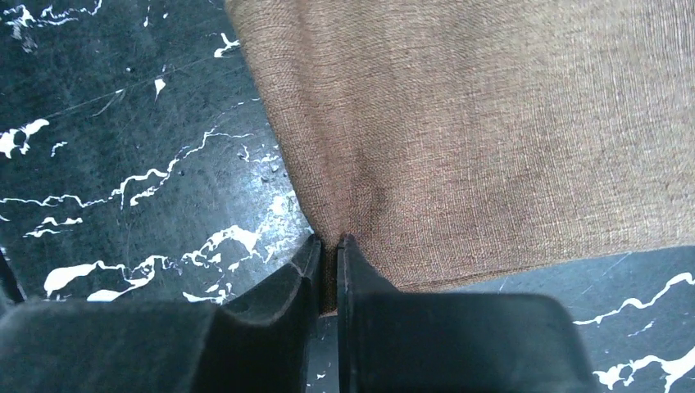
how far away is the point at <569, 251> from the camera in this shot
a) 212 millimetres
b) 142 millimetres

b

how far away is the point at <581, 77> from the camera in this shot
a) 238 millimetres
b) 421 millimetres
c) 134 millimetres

c

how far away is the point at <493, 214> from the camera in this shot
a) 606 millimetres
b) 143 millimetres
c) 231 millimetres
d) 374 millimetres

b

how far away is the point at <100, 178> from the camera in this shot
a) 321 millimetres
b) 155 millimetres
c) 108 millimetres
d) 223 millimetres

b

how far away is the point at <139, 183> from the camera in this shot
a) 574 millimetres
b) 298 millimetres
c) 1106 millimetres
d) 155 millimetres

d

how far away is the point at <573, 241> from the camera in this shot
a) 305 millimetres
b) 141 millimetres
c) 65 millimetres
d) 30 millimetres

b

